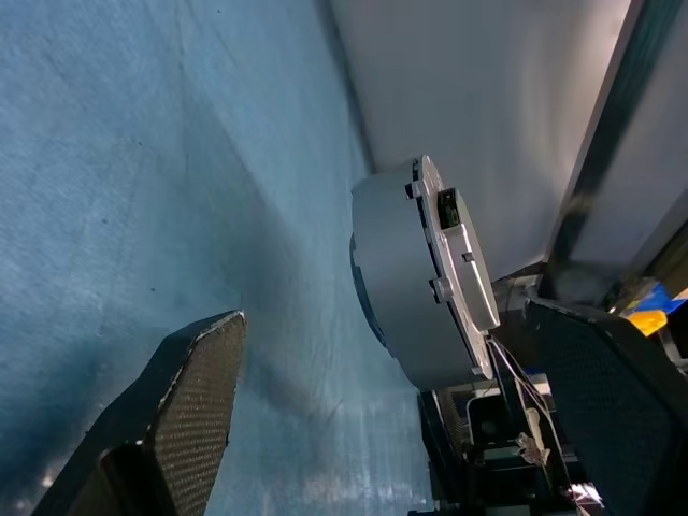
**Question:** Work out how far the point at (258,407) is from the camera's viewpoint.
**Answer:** 167 mm

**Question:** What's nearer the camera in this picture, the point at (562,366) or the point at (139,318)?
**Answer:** the point at (562,366)

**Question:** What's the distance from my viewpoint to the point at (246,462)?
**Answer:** 150 mm

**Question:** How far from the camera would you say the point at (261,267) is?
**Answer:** 197 mm

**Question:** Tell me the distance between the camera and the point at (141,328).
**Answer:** 113 mm

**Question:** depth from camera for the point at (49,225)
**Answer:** 90 mm

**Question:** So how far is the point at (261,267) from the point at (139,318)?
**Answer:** 87 mm

